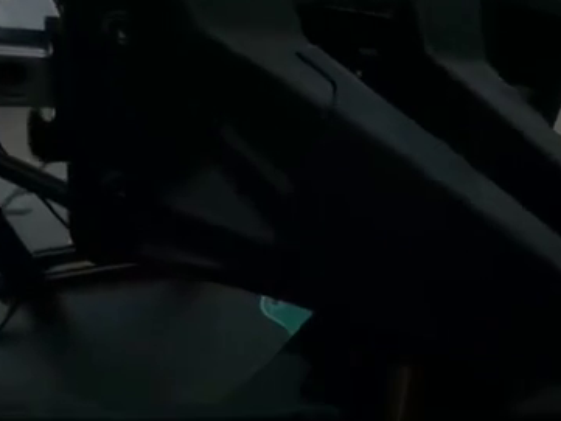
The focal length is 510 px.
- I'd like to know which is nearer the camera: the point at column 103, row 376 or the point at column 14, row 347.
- The point at column 103, row 376
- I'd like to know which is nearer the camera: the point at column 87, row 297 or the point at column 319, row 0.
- The point at column 319, row 0
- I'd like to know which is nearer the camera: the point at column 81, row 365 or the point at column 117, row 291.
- The point at column 81, row 365
